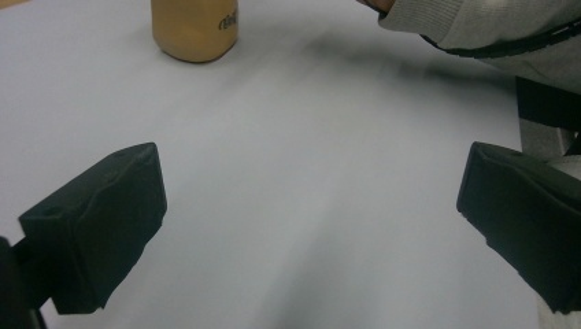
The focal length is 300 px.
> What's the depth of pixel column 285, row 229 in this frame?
It's roughly 17.8cm from the lens.
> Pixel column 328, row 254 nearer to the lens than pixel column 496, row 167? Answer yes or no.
No
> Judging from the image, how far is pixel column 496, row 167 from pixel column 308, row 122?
About 17.8cm, straight-line.
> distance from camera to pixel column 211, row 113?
23.8cm, roughly.
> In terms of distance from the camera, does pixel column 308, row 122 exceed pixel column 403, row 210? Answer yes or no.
Yes
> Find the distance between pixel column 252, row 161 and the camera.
Approximately 21.0cm.
